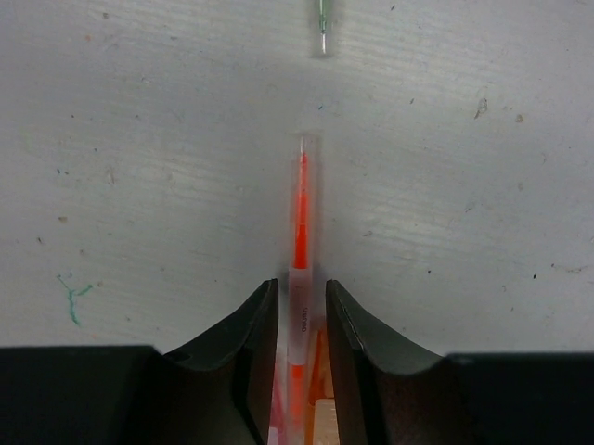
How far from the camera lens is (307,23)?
12.3cm

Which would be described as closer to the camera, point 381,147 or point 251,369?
point 251,369

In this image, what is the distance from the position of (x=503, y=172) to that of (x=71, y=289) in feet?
0.619

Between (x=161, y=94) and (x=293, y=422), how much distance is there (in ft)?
0.516

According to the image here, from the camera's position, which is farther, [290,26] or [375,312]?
[375,312]

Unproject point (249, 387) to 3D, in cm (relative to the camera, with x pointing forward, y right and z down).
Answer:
(7.2, -1.1, 3.2)

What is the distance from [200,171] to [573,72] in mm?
139

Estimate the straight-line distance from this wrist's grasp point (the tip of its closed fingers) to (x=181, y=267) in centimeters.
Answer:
5.2

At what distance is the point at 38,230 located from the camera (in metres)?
0.151

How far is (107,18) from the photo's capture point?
123mm

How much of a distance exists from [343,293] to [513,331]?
9.8 cm

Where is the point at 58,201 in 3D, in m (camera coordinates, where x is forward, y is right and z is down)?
(0.147, -0.100, -0.011)

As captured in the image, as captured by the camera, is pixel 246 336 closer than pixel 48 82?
Yes

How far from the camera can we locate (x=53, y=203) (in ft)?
0.482

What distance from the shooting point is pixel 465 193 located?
0.143 m

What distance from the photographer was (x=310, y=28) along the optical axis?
12.3 centimetres

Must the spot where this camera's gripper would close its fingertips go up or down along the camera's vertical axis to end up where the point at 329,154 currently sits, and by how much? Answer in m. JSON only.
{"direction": "up", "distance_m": 0.046}

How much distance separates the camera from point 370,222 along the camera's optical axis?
148mm

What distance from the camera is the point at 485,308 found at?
0.530 ft

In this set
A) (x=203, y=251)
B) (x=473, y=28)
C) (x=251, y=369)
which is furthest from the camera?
(x=203, y=251)

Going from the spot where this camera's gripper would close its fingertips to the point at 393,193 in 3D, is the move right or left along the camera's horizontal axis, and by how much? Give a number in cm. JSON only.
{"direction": "right", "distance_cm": 3.6}

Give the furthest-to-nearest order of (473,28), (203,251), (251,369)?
(203,251)
(473,28)
(251,369)

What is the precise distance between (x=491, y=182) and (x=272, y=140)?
86 mm

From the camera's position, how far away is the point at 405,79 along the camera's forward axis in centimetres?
12.9

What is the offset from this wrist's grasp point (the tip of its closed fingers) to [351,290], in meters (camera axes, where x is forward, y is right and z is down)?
(0.010, 0.022, 0.009)

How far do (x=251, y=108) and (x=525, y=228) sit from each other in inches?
4.69

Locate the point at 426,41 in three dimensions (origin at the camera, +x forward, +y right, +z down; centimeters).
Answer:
(12.4, 4.2, -6.4)
